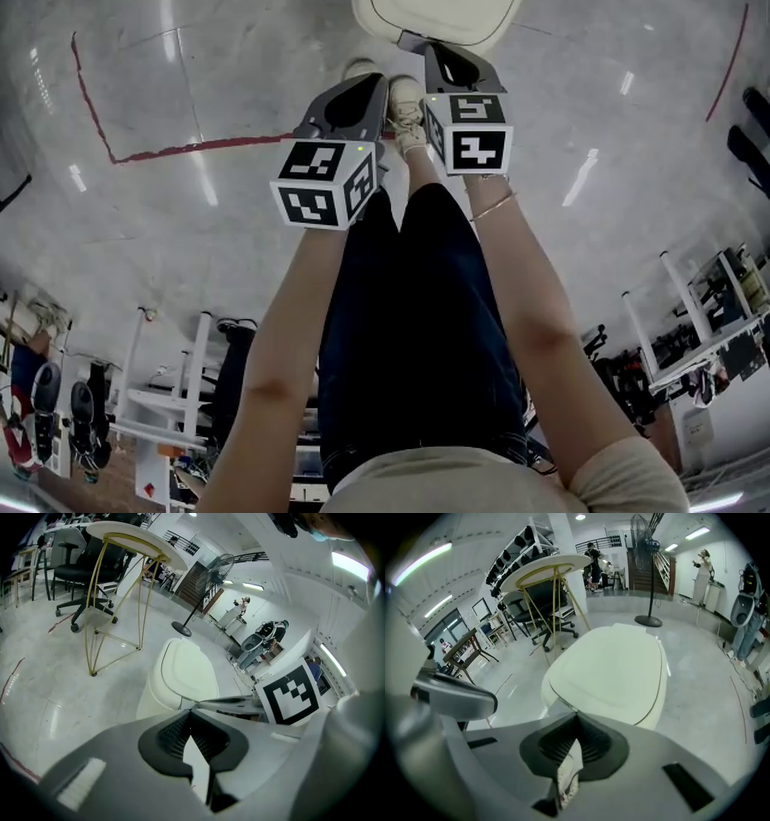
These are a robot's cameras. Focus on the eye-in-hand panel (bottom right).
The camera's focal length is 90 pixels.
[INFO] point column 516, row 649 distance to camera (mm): 1294
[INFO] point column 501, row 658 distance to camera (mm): 1250
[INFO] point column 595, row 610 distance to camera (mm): 1644
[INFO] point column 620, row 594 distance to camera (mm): 1431
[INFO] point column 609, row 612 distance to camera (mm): 1523
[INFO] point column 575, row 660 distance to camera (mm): 180
